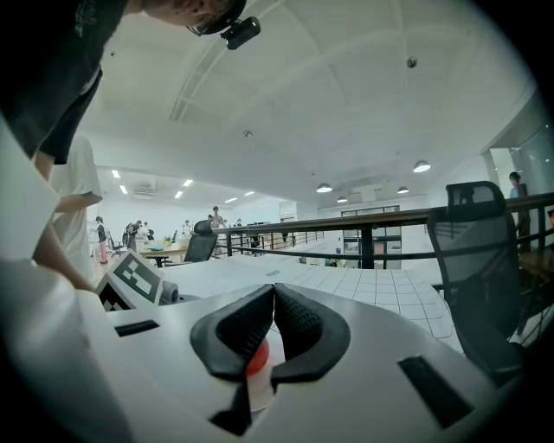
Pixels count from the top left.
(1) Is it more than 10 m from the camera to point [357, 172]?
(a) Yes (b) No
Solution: b
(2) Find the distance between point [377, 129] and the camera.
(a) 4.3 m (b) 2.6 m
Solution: b
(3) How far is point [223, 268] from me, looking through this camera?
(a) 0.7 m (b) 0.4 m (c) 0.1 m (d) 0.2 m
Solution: a
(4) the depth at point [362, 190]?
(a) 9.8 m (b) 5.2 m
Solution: b
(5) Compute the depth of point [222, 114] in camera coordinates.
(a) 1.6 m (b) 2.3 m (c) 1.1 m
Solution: b
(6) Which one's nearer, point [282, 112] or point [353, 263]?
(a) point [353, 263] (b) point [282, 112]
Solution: b
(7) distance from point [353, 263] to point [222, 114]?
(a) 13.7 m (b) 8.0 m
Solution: b
